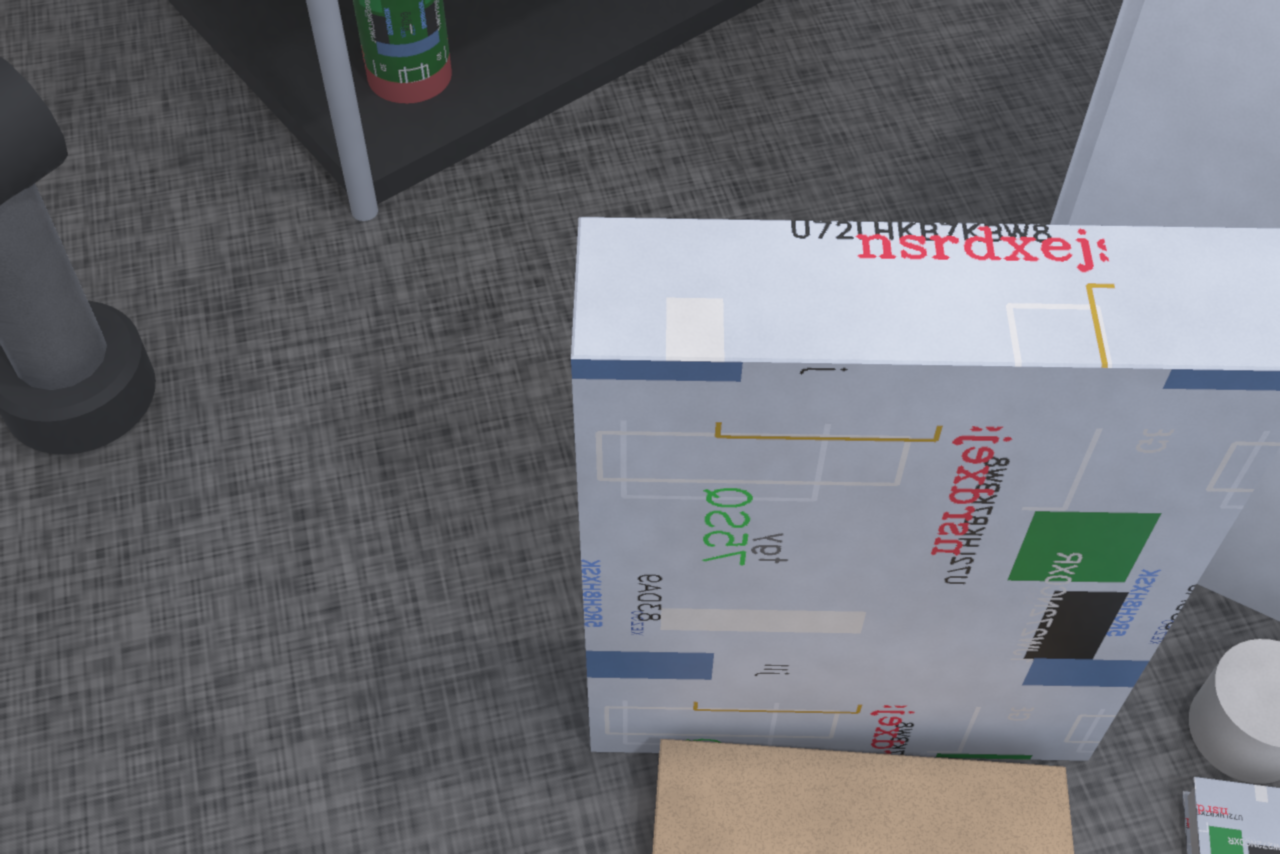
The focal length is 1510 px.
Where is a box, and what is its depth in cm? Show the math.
Location: (905, 472)
Edge pixels: (577, 484), (1249, 495)
Size in pixels = √((1249 - 577)² + (495 - 484)²) = 672 px
True size ≈ 21.1 cm
Distance = focal length · true size / size in pixels = 1510 · 21.1 / 672 = 47.4 cm
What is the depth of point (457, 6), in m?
0.90
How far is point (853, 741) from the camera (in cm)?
62.9
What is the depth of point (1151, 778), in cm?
63.7
